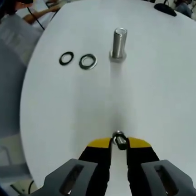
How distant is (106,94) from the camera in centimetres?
15.8

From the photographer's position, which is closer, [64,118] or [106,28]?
[64,118]

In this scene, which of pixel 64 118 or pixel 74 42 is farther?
pixel 74 42

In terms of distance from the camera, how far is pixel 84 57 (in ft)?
0.583

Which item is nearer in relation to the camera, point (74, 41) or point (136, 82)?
point (136, 82)

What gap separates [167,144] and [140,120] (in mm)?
75

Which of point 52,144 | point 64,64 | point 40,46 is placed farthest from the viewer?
point 40,46

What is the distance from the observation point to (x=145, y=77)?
0.156 metres

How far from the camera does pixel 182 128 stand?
4.97 inches

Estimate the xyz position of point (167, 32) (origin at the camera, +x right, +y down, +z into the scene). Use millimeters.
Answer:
(193, -193, 176)

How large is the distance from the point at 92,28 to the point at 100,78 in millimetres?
144

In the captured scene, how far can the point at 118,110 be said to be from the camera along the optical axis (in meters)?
0.150

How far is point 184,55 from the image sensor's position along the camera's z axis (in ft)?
0.512

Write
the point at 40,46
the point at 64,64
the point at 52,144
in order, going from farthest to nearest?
the point at 40,46, the point at 64,64, the point at 52,144

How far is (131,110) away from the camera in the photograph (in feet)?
0.486

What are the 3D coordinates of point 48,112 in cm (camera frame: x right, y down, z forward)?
(-9.6, 2.8, 16.5)

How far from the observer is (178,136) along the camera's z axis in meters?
0.125

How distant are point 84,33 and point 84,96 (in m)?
0.159

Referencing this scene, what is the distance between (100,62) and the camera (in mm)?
172

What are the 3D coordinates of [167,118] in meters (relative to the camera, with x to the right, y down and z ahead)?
(0.121, 0.038, 0.136)

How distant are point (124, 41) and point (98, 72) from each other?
2.77 inches

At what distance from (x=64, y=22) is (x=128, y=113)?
1.035 feet

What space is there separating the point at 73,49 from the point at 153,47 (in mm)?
179
